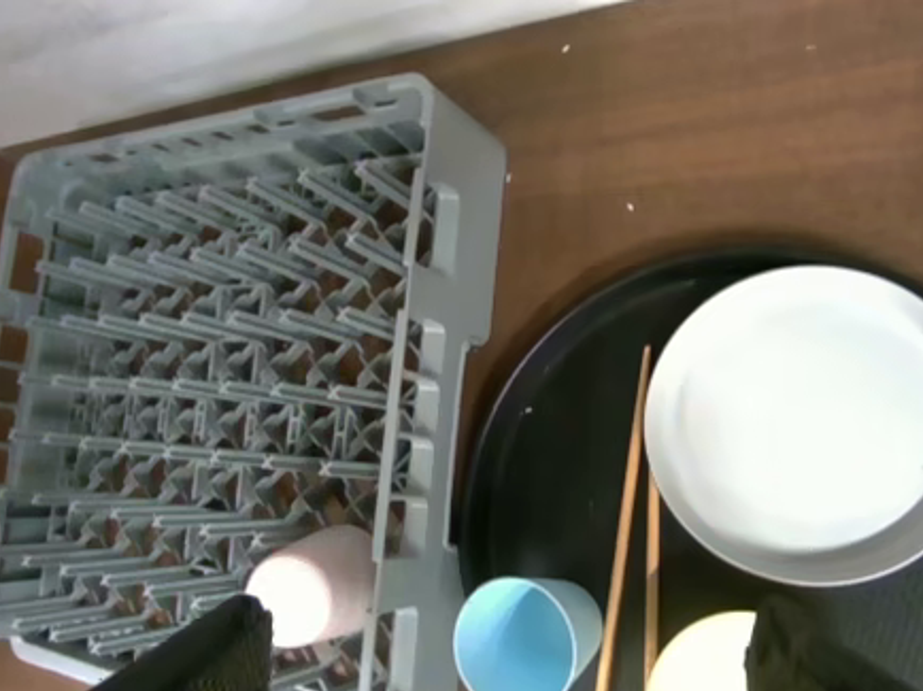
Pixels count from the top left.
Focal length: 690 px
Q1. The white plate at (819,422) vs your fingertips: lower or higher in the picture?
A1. The white plate at (819,422) is higher in the picture.

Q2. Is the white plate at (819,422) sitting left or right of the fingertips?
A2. Right.

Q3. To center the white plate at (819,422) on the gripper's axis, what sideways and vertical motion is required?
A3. Shift 188 mm right and 124 mm down.

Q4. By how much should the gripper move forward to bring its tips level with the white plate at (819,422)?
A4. Around 297 mm forward.

